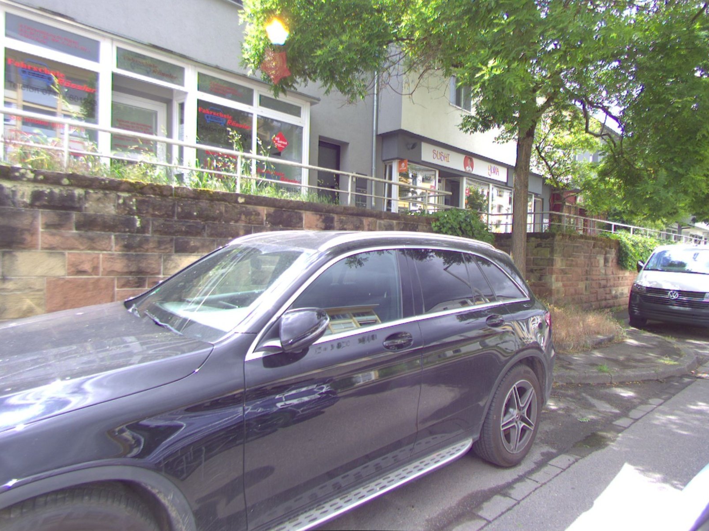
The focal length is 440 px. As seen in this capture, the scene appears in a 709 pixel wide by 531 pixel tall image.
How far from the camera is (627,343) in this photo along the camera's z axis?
7069 mm

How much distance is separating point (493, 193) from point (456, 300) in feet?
43.1

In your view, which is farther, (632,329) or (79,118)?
(632,329)

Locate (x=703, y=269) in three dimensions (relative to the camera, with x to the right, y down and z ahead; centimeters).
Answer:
(744, 9, 938)

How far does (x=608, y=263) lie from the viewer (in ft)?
37.2

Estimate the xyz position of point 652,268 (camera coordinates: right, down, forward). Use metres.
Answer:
(6.77, 0.07, 10.00)

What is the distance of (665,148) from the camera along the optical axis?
5480mm

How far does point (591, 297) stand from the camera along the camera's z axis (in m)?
10.7

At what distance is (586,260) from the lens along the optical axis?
33.8 feet

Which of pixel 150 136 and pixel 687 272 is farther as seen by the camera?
pixel 687 272

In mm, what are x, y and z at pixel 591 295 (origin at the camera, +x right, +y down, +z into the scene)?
(5721, 707, 10645)

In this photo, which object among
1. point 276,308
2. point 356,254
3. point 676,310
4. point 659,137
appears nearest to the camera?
point 356,254

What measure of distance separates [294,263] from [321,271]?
210mm

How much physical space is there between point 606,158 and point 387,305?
8320mm

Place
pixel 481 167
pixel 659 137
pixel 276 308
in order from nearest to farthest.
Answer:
pixel 276 308 < pixel 659 137 < pixel 481 167

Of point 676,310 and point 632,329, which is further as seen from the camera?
point 676,310

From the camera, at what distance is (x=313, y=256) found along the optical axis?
89.5 inches

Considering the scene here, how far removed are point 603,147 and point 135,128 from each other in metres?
9.23

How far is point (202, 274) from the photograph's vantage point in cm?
310

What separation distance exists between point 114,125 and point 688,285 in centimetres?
1050

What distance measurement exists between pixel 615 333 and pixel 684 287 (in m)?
3.24

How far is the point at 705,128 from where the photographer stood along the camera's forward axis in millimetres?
5248

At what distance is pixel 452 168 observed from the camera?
44.1ft
